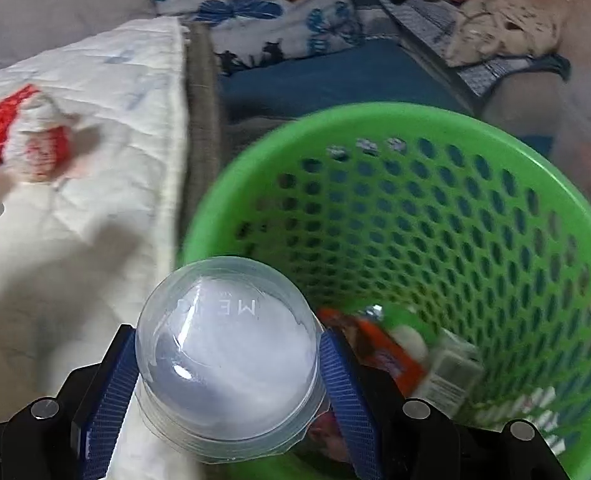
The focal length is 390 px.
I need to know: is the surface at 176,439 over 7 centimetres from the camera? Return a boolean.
true

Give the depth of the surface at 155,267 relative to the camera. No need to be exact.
Looks like 18 centimetres.

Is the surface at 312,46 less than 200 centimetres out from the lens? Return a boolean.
true

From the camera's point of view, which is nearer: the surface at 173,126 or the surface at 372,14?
the surface at 173,126

